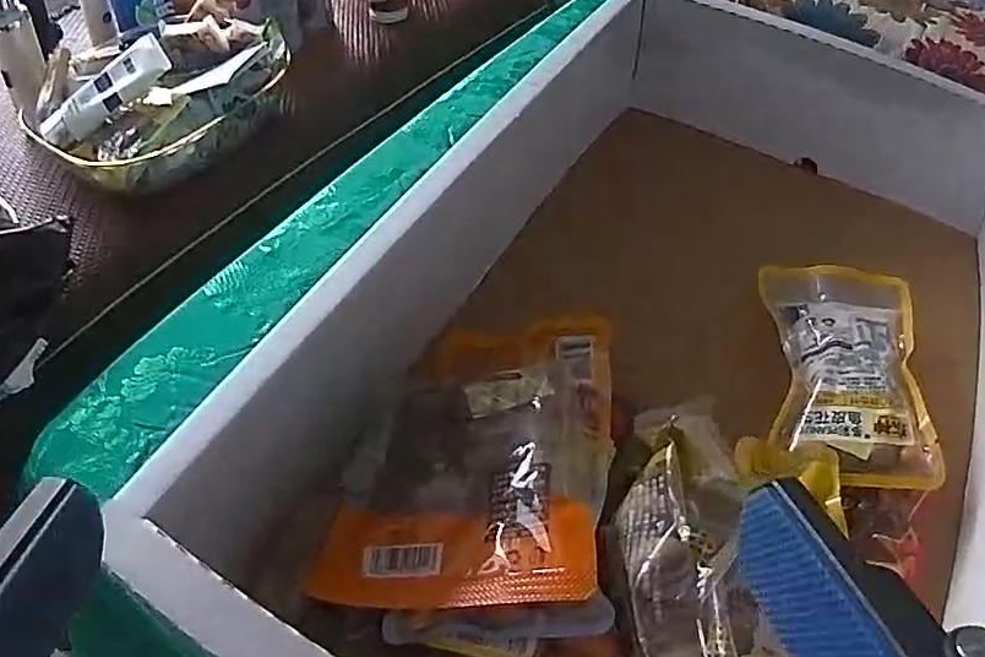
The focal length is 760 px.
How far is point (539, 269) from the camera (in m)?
0.44
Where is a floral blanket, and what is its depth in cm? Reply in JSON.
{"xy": [905, 6], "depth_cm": 86.9}
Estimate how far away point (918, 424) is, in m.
0.30
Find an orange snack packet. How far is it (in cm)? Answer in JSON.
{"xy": [477, 493], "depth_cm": 28.7}
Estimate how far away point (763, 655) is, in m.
0.21
